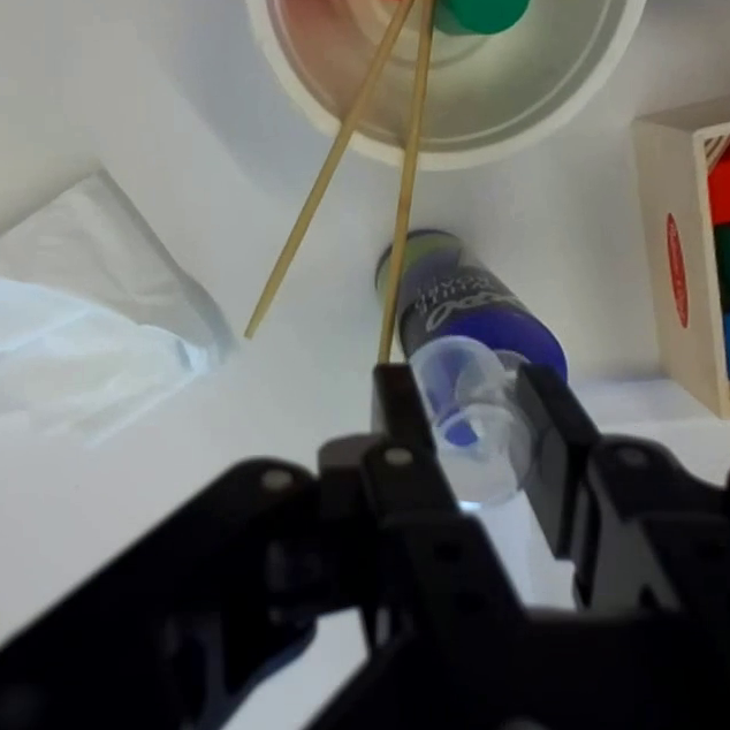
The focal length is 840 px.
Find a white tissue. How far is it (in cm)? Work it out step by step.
Location: (69, 324)
Edge pixels: (8, 231), (124, 424)
Apparent size = √((124 − 8)² + (424 − 231)²) = 225 px
Real size ≈ 11.3 cm
Distance from the camera = focal length × real size ÷ apparent size = 840 × 11.3 ÷ 225 = 42.2 cm
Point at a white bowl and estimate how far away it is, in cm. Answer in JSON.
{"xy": [515, 80], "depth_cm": 36.7}
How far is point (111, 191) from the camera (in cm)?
38.8
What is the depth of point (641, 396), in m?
0.432
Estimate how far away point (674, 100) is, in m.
0.394
